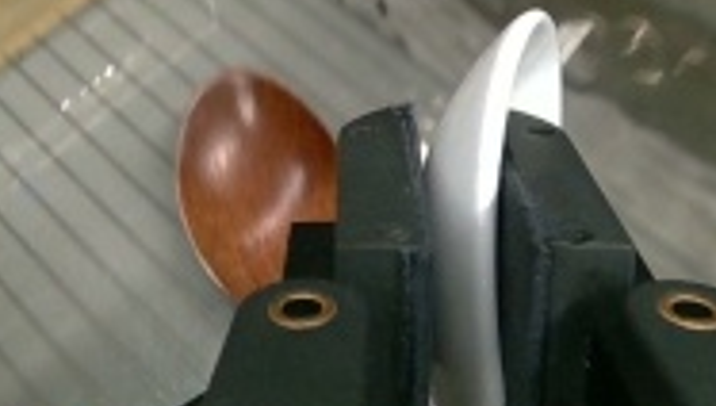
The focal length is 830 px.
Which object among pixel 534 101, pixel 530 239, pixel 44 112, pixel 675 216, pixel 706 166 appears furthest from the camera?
pixel 44 112

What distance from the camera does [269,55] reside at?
0.782 feet

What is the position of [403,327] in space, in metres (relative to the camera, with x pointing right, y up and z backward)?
(0.004, -0.012, -0.081)

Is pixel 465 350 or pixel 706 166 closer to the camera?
pixel 465 350

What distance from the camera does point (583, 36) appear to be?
175 millimetres

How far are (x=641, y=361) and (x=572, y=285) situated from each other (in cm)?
1.1

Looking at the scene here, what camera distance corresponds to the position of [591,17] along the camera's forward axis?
0.552 feet

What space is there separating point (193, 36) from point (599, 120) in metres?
0.12

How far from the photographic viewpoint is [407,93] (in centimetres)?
23.1

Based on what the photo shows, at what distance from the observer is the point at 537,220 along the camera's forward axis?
0.08 metres

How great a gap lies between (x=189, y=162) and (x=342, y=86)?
5.3 centimetres

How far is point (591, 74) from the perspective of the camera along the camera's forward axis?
0.18m

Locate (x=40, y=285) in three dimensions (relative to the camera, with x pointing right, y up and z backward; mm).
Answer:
(-80, -20, -212)

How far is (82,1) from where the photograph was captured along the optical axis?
25.0 centimetres

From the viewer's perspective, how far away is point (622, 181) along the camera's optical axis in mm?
205

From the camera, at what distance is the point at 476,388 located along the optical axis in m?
0.09

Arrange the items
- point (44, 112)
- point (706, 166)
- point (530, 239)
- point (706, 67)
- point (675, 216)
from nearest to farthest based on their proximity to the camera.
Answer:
point (530, 239) < point (706, 67) < point (706, 166) < point (675, 216) < point (44, 112)

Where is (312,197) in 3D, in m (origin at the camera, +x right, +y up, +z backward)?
(-0.011, 0.002, -0.197)

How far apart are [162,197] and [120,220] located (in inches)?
0.48

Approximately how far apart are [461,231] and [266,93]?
122 mm

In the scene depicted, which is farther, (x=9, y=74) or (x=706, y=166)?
(x=9, y=74)

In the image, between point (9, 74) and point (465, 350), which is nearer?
point (465, 350)

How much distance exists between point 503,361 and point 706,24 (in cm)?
9.2
